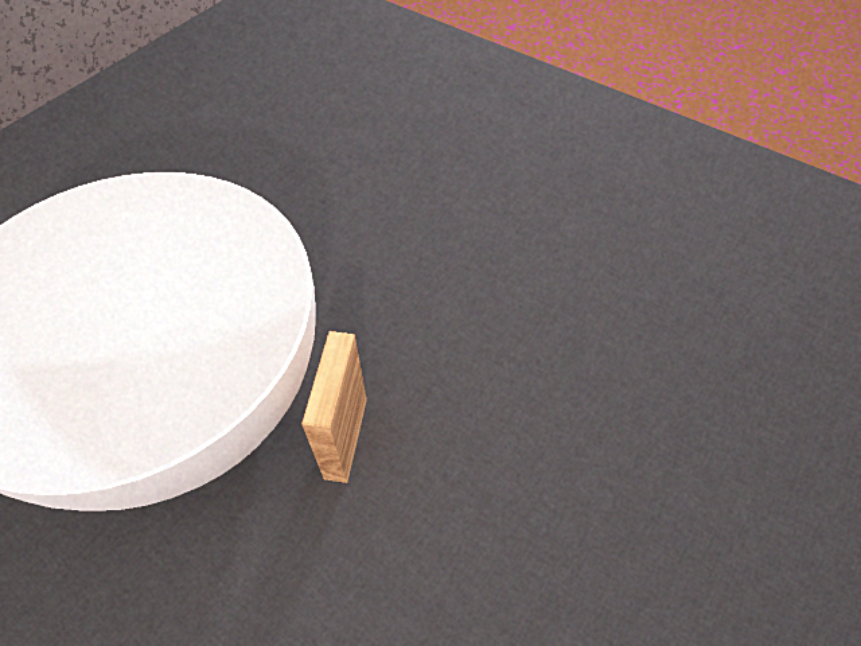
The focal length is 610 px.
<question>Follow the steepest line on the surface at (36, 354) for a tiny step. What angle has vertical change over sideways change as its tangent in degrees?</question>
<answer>57</answer>
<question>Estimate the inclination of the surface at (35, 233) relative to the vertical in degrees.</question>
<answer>6</answer>
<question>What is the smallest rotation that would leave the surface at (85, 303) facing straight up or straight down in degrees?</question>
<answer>57</answer>
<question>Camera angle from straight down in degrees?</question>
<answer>34</answer>
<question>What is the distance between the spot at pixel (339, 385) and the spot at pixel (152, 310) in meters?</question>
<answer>0.17</answer>
